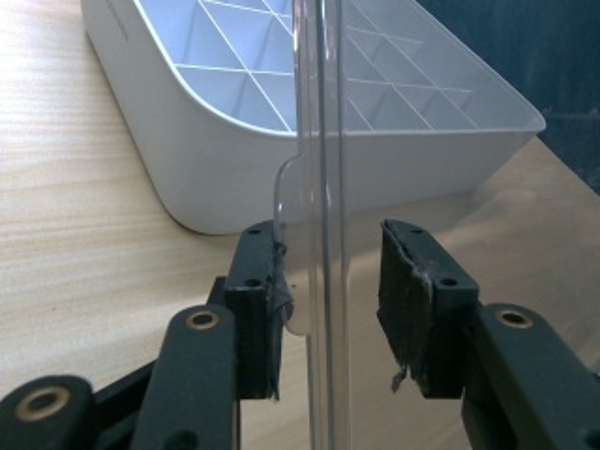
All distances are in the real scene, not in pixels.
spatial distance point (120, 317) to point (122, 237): 4.3 cm.
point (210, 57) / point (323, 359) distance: 23.1 cm.
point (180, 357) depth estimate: 5.9 cm.
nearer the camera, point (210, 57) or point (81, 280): Point (81, 280).
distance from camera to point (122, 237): 19.6 cm.
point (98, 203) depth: 20.3 cm.
